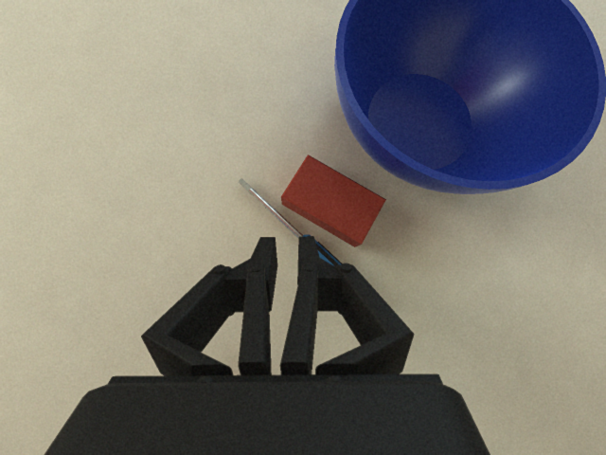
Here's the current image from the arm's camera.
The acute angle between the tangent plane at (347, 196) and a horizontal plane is 0°.
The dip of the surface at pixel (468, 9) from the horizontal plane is 68°.
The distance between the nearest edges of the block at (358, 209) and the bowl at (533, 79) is 1.5 cm.
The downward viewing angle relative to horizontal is 79°.
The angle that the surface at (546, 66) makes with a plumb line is 21°.
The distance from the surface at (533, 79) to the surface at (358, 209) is 14.9 cm.
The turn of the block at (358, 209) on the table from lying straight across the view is 31°.
